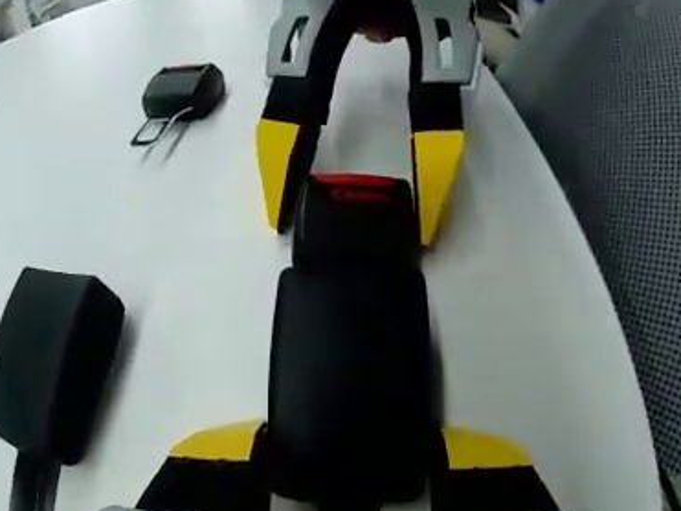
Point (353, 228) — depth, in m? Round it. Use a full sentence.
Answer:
Measured from the camera, point (353, 228) is 0.15 m away.
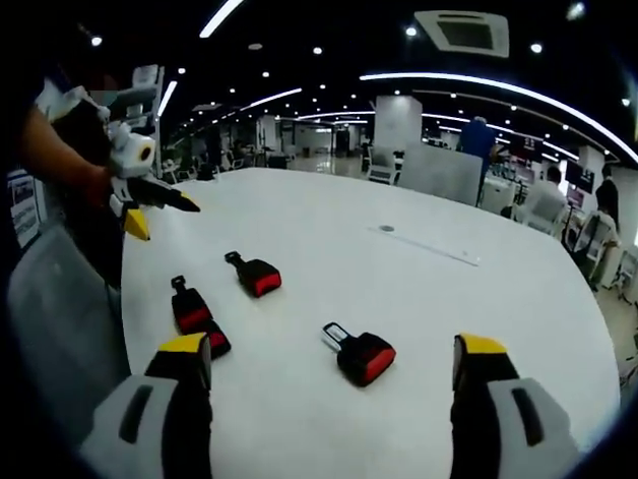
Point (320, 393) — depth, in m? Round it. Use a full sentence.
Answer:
Measured from the camera, point (320, 393) is 0.17 m away.
